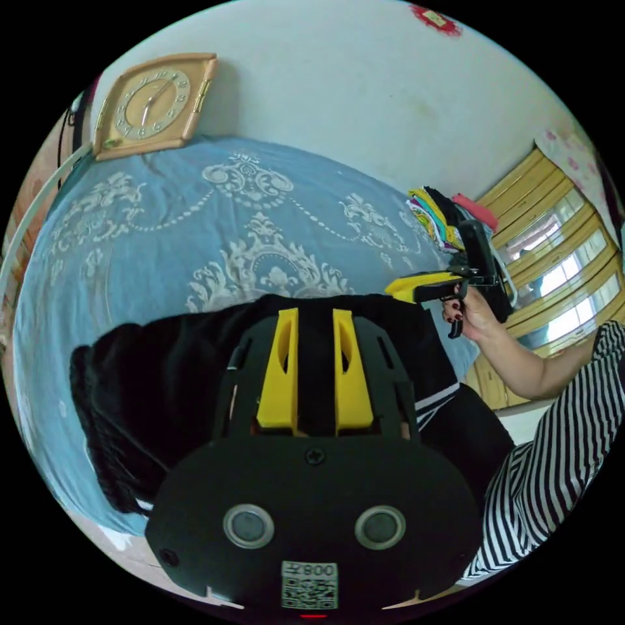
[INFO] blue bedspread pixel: 195,215
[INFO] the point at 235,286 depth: 26.2 centimetres
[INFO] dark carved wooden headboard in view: false
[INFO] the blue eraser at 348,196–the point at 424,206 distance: not in the image
